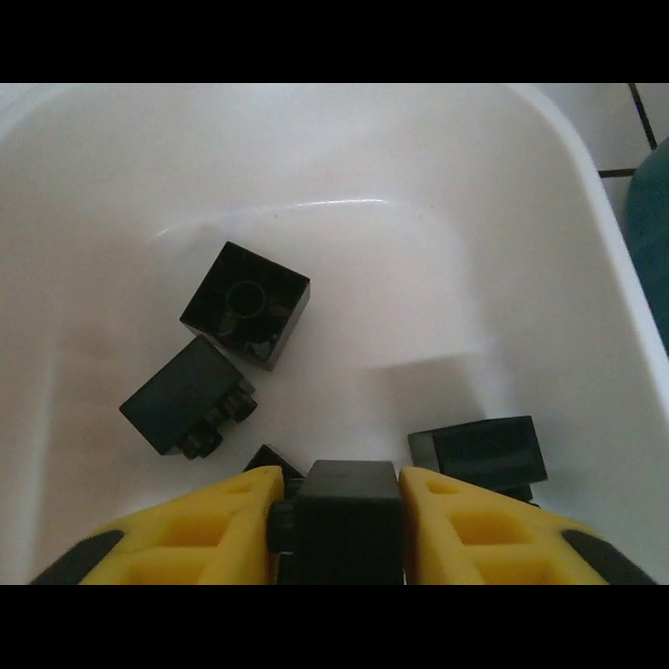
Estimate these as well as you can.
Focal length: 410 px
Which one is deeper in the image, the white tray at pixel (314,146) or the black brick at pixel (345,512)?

white tray

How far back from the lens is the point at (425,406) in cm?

15.3

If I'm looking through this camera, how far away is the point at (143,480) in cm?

13.9

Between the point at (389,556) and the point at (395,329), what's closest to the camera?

point at (389,556)

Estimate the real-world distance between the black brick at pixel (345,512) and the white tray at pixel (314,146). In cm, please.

12.1

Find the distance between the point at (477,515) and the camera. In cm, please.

7.1

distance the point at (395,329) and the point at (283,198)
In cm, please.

6.8

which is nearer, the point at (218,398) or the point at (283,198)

point at (218,398)

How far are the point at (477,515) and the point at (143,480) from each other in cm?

11.3

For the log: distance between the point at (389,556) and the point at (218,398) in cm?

7.0

